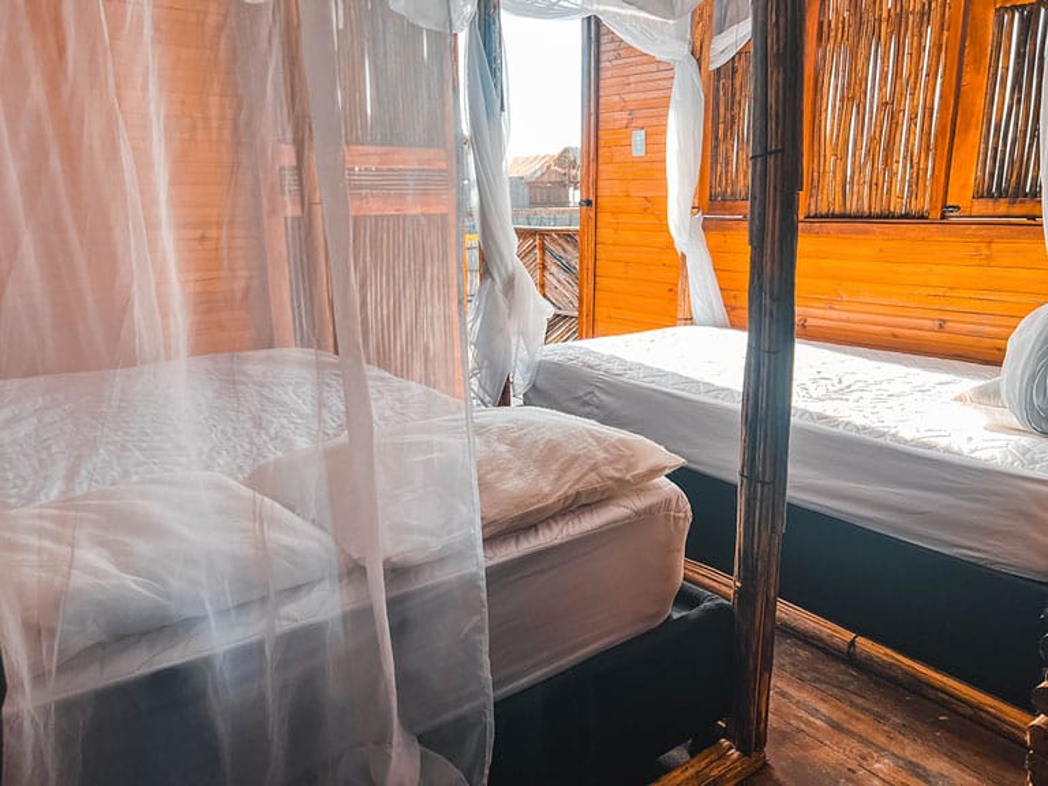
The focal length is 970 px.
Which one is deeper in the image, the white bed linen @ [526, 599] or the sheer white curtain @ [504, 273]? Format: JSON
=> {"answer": "sheer white curtain"}
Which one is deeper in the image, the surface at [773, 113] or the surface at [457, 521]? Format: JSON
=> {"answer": "surface at [773, 113]"}
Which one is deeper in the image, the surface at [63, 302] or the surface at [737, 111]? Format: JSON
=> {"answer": "surface at [737, 111]"}
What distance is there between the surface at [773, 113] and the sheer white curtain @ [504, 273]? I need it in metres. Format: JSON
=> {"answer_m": 1.38}
